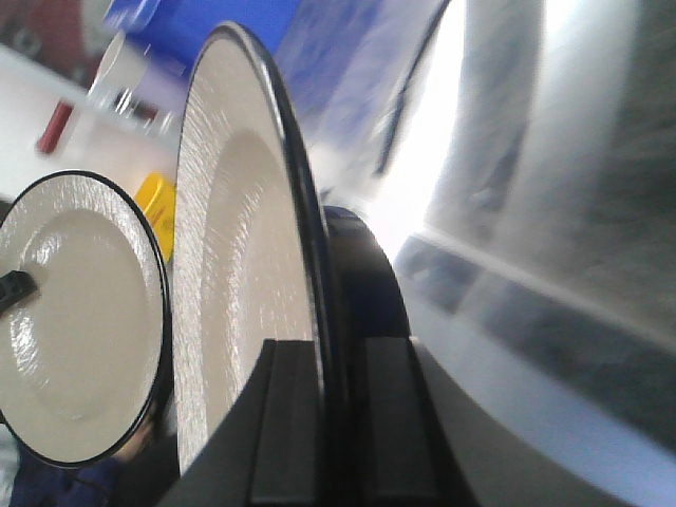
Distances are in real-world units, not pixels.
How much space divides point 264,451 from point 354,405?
0.78 inches

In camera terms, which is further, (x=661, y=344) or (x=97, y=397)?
(x=97, y=397)

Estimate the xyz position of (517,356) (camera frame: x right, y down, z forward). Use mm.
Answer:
(86, 57, 252)

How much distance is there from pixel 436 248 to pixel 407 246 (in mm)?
28

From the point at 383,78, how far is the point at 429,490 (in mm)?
435

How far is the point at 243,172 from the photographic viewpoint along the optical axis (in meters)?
0.214

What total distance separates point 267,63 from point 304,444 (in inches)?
3.15

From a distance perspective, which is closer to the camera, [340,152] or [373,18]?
[340,152]

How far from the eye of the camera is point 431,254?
326 millimetres

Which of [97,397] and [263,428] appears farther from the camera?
[97,397]

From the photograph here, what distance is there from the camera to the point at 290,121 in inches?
4.22

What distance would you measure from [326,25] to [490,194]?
0.374 m

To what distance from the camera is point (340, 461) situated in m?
0.086

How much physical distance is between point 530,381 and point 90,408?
0.313 metres

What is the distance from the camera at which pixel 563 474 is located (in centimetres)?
6.6

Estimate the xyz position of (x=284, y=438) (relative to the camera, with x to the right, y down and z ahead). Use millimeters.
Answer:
(-8, 32, 83)

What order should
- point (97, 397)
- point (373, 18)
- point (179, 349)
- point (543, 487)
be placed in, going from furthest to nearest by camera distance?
point (373, 18), point (97, 397), point (179, 349), point (543, 487)

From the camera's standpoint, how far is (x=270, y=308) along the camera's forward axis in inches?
8.27

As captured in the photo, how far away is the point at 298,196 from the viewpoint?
101 mm

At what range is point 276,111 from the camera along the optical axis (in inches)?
4.28

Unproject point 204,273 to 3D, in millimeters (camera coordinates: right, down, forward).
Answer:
(-64, 17, 253)

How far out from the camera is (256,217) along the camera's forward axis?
0.219 metres

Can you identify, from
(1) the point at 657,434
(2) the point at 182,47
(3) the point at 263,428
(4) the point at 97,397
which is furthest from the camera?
(2) the point at 182,47
